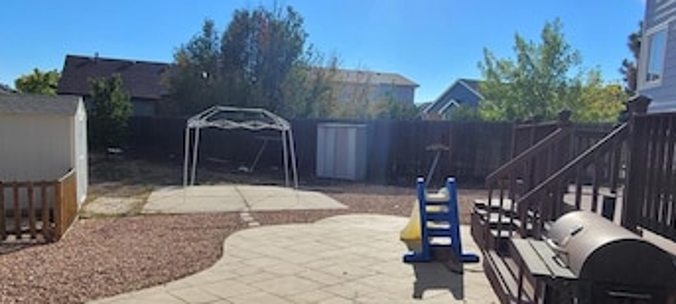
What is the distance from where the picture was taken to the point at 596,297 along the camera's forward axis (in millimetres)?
2590

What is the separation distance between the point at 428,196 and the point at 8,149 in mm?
7402

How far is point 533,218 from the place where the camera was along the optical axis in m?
5.42

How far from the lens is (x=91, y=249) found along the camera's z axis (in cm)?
651

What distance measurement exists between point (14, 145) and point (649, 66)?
36.5 ft

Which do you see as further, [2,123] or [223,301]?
[2,123]

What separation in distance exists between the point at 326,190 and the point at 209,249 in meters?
7.79

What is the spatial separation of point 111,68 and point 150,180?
21.1 m

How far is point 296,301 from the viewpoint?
4.59 metres

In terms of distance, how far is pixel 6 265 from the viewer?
566 centimetres

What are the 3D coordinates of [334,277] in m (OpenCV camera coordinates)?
(-0.04, 1.28, 5.39)

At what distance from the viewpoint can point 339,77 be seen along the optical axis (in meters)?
24.7

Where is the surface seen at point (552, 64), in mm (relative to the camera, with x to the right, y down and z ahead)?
(8190, -3278, 21244)

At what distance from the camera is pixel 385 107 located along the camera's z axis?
23852 millimetres

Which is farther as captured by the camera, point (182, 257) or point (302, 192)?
point (302, 192)

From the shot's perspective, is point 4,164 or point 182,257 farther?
point 4,164

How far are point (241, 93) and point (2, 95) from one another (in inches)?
465

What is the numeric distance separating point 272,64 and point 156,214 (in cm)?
1339

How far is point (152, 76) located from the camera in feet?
112

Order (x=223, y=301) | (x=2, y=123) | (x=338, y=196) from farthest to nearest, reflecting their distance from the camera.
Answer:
1. (x=338, y=196)
2. (x=2, y=123)
3. (x=223, y=301)

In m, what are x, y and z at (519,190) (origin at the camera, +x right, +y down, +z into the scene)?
(2.46, 0.54, 7.39)

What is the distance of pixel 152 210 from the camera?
10176mm

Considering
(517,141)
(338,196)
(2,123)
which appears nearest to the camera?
(517,141)
